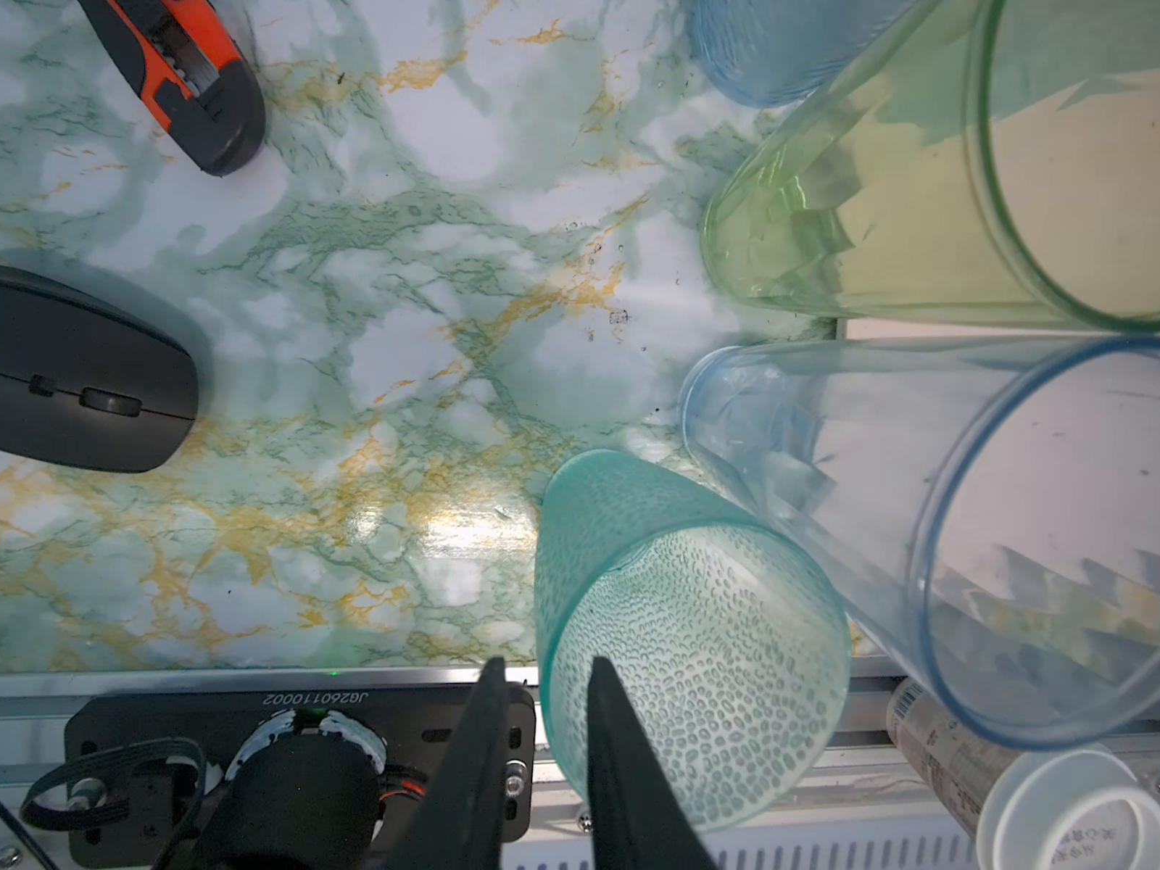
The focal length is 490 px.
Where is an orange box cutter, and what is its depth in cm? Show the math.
Position in the image: (173, 52)
Opposite edges: (139, 96), (231, 39)
Size in the image = √((231 - 139)² + (96 - 39)²) = 108 px
Physical size ≈ 3.9 cm
Depth = focal length × physical size / size in the image = 490 × 3.9 / 108 = 17.7 cm
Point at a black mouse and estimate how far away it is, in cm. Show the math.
Position in the image: (38, 373)
Opposite edges: (13, 452), (73, 289)
Size in the image = √((73 - 13)² + (452 - 289)²) = 174 px
Physical size ≈ 5.9 cm
Depth = focal length × physical size / size in the image = 490 × 5.9 / 174 = 16.6 cm
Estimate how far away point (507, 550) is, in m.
0.229
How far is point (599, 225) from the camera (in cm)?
21.7
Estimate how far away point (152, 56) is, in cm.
17.2
